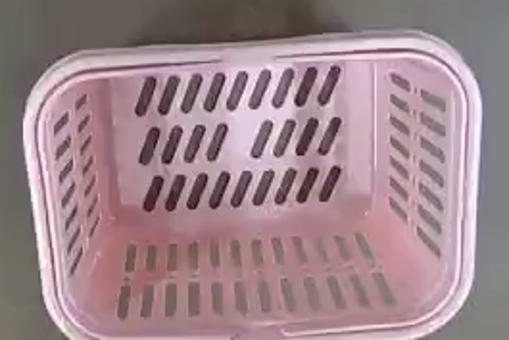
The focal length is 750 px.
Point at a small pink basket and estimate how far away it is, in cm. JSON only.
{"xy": [269, 193], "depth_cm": 61.5}
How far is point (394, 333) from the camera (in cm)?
47.5
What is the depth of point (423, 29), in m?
0.570
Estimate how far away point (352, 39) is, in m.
0.418
